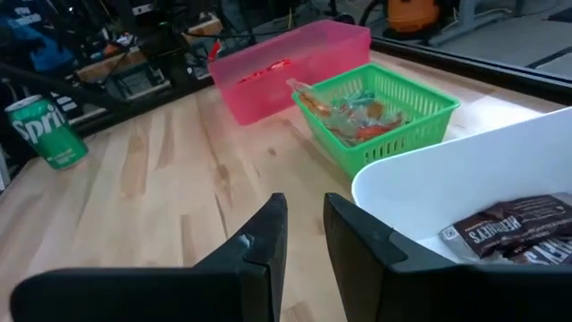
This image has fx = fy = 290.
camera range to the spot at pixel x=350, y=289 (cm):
7.9
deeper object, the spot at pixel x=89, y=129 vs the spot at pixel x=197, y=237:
spot at pixel x=89, y=129
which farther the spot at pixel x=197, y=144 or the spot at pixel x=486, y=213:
spot at pixel x=197, y=144
